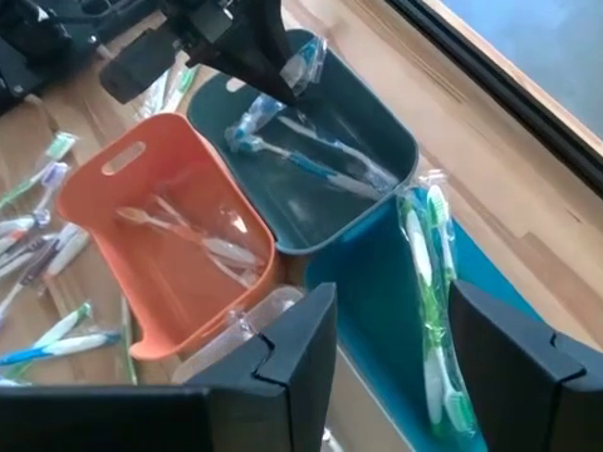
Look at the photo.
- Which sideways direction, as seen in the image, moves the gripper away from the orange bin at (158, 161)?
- right
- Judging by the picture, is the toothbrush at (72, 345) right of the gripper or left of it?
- left
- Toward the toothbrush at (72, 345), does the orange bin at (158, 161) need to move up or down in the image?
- down
